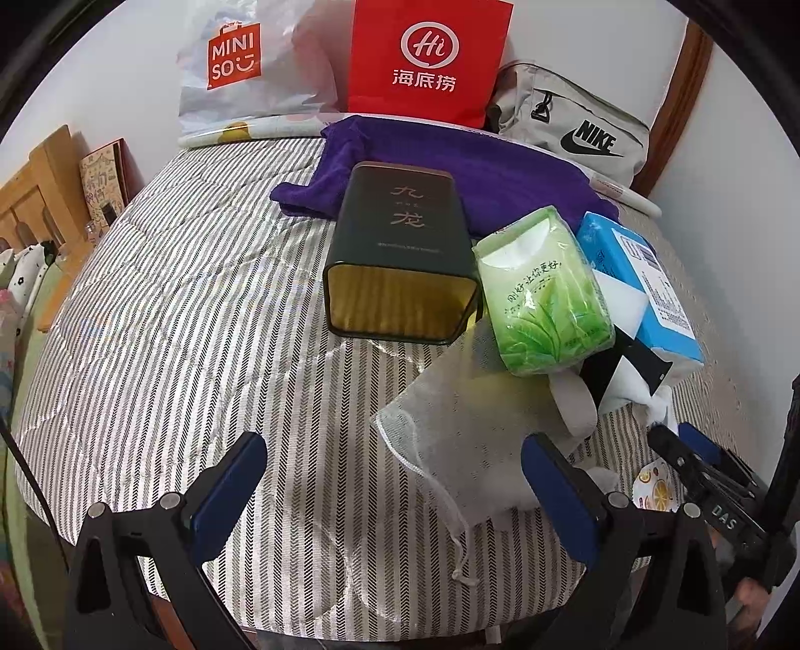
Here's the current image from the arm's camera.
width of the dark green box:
7.4 cm
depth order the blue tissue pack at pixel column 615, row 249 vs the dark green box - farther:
the blue tissue pack
